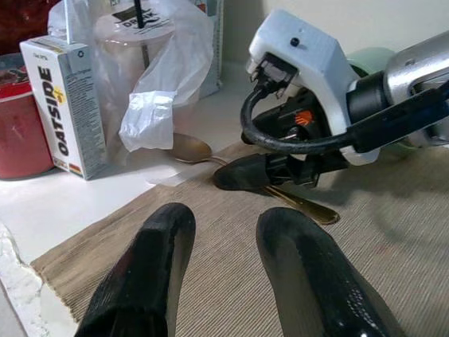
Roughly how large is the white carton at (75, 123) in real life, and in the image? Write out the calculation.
Actual span ≈ 12.4 cm
Edges: (51, 36), (91, 176)
Apparent span = √((91 - 51)² + (176 - 36)²) = 146 px
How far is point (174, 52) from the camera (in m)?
0.261
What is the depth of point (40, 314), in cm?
18.8
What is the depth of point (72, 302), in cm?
19.3
